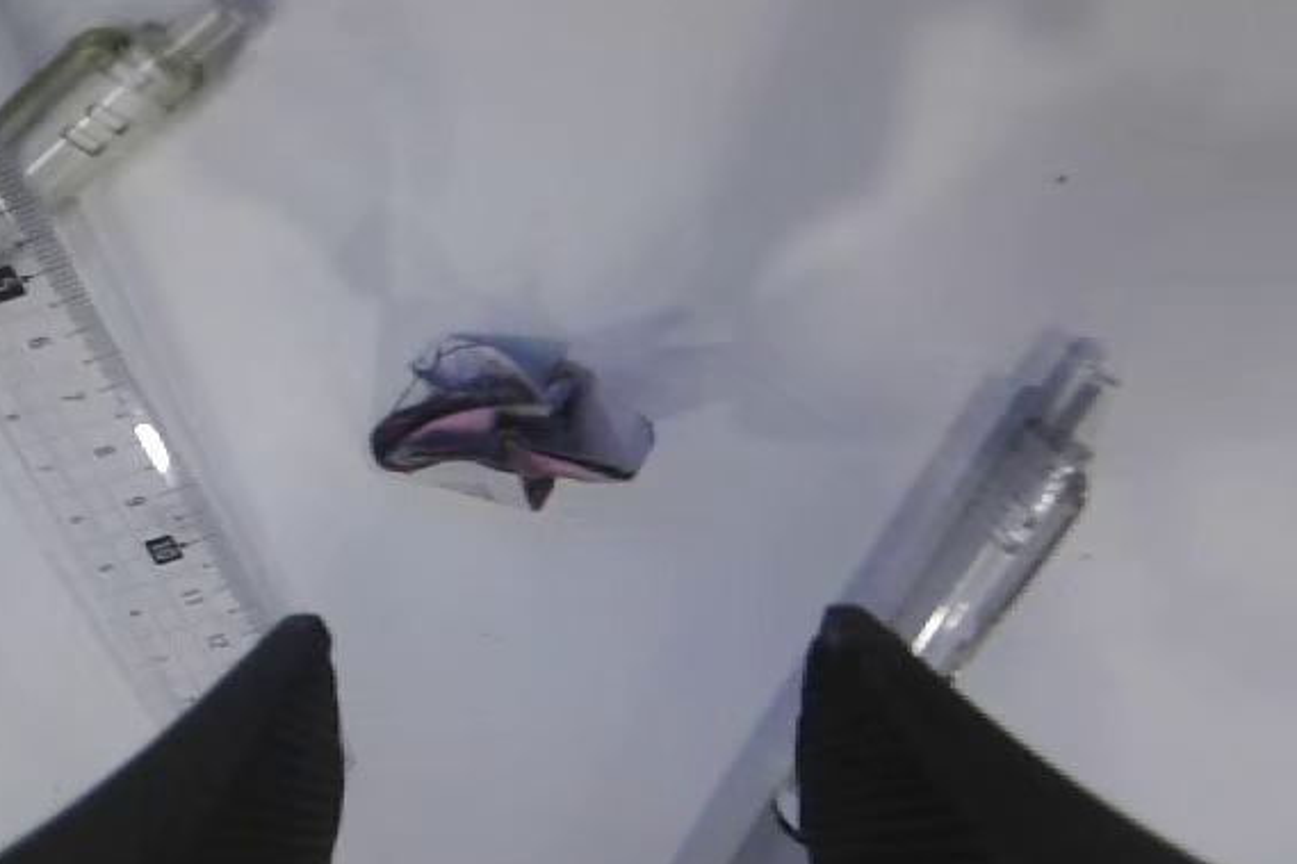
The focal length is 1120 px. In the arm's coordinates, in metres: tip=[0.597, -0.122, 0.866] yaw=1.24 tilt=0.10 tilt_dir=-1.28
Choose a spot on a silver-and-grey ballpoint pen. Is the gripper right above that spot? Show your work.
Silver-and-grey ballpoint pen: at (1015, 502)
Going straight down, the gripper lands at: (581, 431)
Error right in the image ≈ 0.067 m
Error up in the image ≈ -0.015 m
Image right, in the arm's axes = (cos(yaw), sin(yaw)) = (cos(1.24), sin(1.24)) = (0.325, 0.946)
Image up, in the arm's axes = (-sin(yaw), cos(yaw)) = (-0.946, 0.325)
Move = error right × image right + error up × image up = 0.067 × (0.325, 0.946) + (-0.015) × (-0.946, 0.325) = (0.036, 0.059) m
New position = tip + move = (0.597, -0.122) + (0.036, 0.059) = (0.633, -0.063) m
Distance to move = √(0.036² + 0.059²) = 0.069 m
Lined up (within 0.02 m)? 0.069 ≥ 0.02, so no
